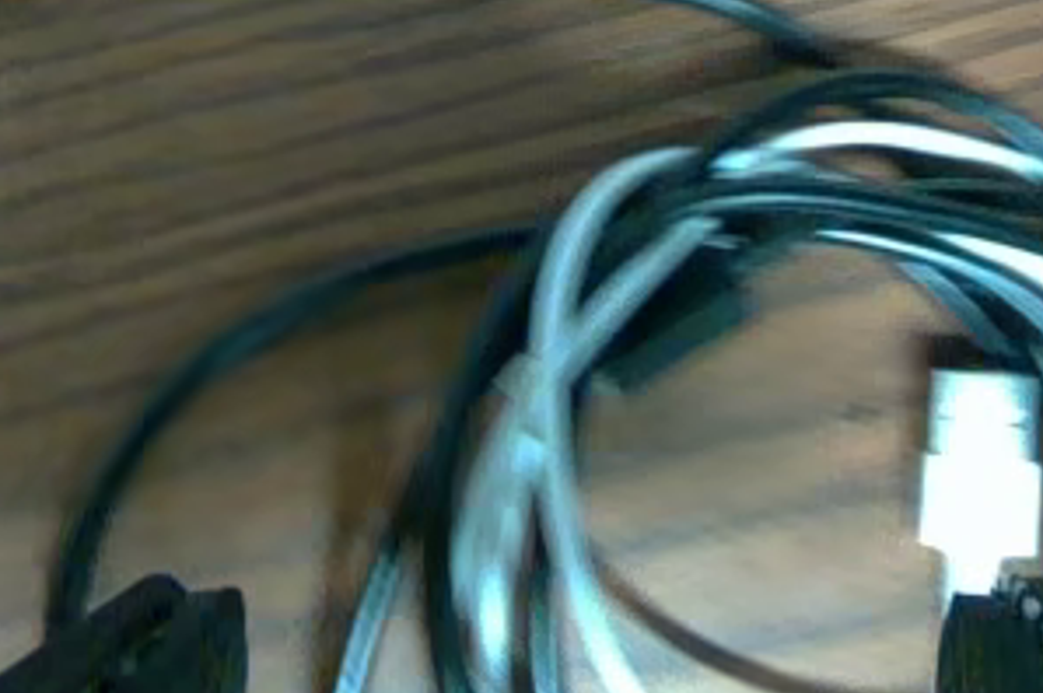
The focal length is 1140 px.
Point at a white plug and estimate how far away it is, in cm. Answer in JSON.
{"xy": [978, 463], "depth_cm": 17.0}
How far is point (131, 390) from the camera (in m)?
0.150
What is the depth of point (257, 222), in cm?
15.6
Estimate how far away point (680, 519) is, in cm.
16.3
